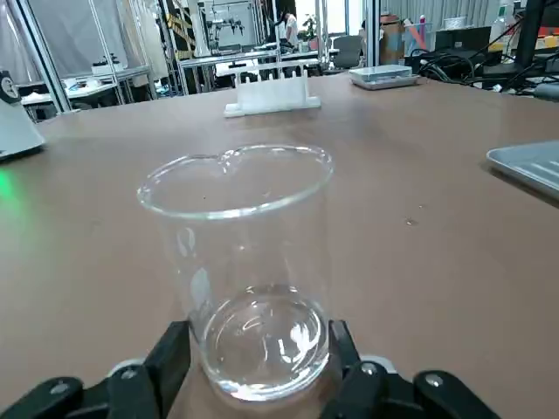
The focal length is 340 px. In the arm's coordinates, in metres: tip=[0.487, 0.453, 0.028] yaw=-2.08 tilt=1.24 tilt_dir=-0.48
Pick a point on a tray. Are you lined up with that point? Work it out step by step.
Tray: at (533, 163)
Going straight down, the gripper lands at: (265, 348)
Gap right in the picture ≈ 0.264 m
Gap up in the picture ≈ 0.208 m
Picture right, in the arm's axes = (cos(yaw), sin(yaw)) = (cos(-2.08), sin(-2.08)) = (-0.487, -0.873)
Picture up, in the arm's axes = (-sin(yaw), cos(yaw)) = (0.873, -0.487)
Move = gap right × picture right + gap up × picture up = 0.264 × (-0.487, -0.873) + 0.208 × (0.873, -0.487) = (0.053, -0.332) m
Target = tip + move = (0.487, 0.453) + (0.053, -0.332) = (0.540, 0.121) m
Distance to move = √(0.053² + (-0.332)²) = 0.336 m
Lined up (within 0.02 m)? 0.336 ≥ 0.02, so no
